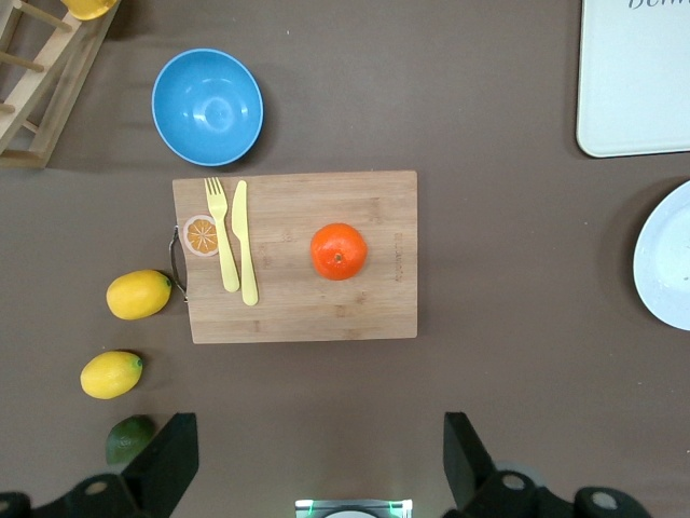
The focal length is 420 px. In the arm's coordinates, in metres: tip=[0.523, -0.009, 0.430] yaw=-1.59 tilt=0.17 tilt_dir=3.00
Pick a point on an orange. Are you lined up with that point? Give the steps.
Orange: at (339, 247)
Spot straight below the gripper: (345, 237)
Gap right in the image ~ -0.009 m
Gap up in the image ~ -0.011 m
Image right, in the arm's axes = (cos(yaw), sin(yaw)) = (cos(-1.59), sin(-1.59)) = (-0.019, -1.000)
Image up, in the arm's axes = (-sin(yaw), cos(yaw)) = (1.000, -0.019)
Move = gap right * image right + gap up * image up = -0.009 * (-0.019, -1.000) + (-0.011) * (1.000, -0.019) = (-0.011, 0.009) m
Goal = tip + move = (0.523, -0.009) + (-0.011, 0.009) = (0.512, 0.000) m
Length of the move = sqrt((-0.011)**2 + 0.009**2) = 0.014 m
Lined up (within 0.02 m)? 0.014 < 0.02, so yes
